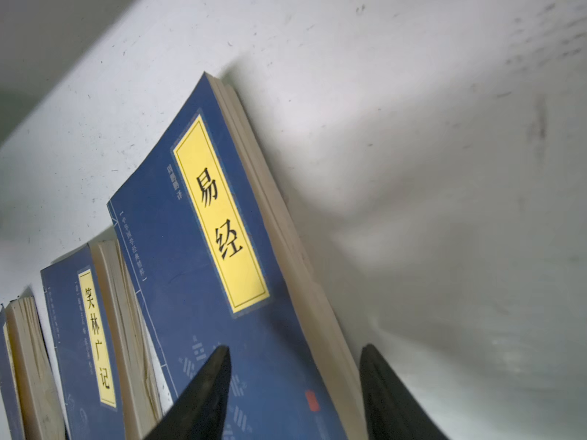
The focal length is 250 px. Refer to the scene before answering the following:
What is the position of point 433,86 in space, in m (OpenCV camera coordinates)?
(0.054, -0.048, 0.094)

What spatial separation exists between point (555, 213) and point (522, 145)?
0.024 m

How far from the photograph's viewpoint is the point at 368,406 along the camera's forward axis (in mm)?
85

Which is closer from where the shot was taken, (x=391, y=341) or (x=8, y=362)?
(x=391, y=341)

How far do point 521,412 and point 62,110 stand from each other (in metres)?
0.351

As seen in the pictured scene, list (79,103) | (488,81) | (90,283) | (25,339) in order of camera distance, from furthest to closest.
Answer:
(25,339) → (79,103) → (90,283) → (488,81)

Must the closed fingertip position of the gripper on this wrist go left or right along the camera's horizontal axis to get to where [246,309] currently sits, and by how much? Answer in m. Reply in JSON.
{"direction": "left", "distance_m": 0.023}

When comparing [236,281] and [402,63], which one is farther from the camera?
[236,281]

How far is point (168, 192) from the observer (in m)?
0.147

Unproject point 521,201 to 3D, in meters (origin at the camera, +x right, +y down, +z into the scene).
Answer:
(0.079, -0.006, 0.084)

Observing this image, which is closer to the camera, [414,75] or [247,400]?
[414,75]

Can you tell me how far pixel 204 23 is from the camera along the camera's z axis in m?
0.141

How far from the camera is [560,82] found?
0.078 m

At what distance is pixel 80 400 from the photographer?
210 mm

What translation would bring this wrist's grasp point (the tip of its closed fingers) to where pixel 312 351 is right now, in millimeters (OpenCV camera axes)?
(7, -1, 2)

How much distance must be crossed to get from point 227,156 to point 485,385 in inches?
5.38

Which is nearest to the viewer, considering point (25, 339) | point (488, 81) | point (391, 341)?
point (488, 81)

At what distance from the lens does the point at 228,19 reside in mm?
133

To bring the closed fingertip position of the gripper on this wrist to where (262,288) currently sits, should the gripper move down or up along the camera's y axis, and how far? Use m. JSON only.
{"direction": "up", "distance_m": 0.020}

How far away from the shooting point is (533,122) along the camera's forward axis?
0.082 m

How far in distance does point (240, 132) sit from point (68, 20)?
219mm

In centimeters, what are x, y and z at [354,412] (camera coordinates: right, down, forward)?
(2.3, 6.7, 9.3)

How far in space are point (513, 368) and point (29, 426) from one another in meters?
0.394

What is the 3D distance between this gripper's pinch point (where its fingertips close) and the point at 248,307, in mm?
35

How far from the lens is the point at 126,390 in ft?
0.548

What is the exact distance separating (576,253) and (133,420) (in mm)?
244

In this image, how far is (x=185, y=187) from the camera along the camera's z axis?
139mm
